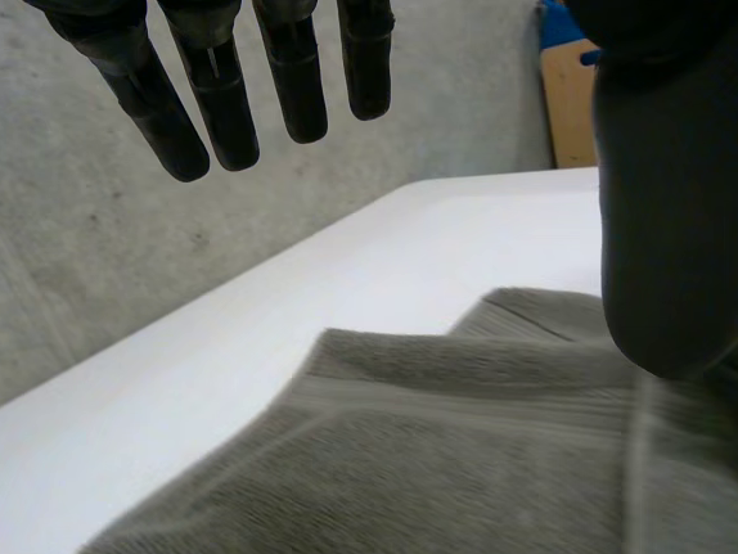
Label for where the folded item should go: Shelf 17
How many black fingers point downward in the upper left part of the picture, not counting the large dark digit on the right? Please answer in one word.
Four

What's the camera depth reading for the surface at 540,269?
0.461 metres

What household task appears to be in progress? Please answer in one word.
Folding

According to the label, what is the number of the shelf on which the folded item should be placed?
The folded item should be placed on shelf 17.

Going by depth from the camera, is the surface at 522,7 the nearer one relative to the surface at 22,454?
no

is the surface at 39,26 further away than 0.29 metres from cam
yes

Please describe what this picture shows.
Black robotic fingers are positioned above a grey-brown cloth lying on a white surface, with a grey floor in the background.

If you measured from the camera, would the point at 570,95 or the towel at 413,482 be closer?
the towel

